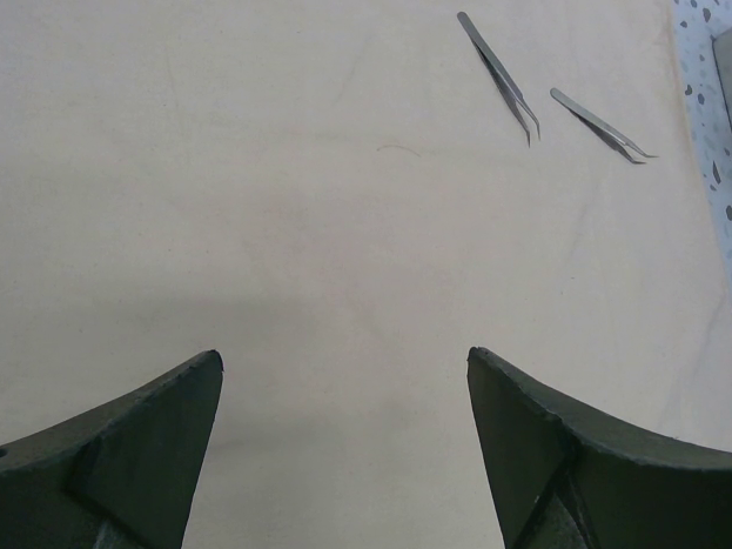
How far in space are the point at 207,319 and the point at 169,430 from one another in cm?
12.2

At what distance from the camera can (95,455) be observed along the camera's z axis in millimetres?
78

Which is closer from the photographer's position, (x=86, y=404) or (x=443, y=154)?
(x=86, y=404)

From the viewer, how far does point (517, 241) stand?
32.5 centimetres

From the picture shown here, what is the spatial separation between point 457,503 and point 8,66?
1.039ft

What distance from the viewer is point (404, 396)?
258mm

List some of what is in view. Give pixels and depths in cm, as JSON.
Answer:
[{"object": "cloth", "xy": [280, 206], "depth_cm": 25.4}]

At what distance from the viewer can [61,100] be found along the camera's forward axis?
0.220 metres

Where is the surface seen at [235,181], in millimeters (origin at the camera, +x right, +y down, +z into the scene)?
(-70, -50, 247)

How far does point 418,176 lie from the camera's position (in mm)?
301

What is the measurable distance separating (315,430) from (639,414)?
25.1 centimetres

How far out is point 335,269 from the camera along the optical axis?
259 mm

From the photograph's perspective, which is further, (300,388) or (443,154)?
(443,154)

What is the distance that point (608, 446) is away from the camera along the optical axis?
0.071 m

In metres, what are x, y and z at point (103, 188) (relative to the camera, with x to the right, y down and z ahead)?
(-0.125, -0.041, 0.218)

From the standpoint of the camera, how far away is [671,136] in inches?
17.48

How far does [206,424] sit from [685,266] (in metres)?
0.431
